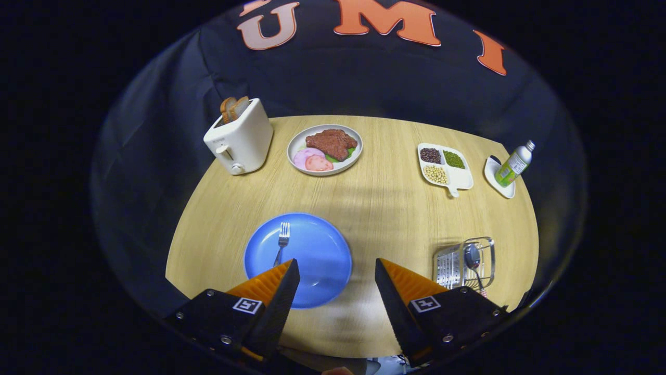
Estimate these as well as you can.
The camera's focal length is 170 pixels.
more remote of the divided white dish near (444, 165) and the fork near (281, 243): the divided white dish
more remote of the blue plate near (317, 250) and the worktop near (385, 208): the worktop
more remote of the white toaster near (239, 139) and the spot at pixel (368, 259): the white toaster near (239, 139)
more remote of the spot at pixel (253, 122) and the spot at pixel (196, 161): the spot at pixel (196, 161)
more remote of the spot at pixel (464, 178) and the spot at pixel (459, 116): the spot at pixel (459, 116)
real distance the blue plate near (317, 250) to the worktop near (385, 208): 0.162 m
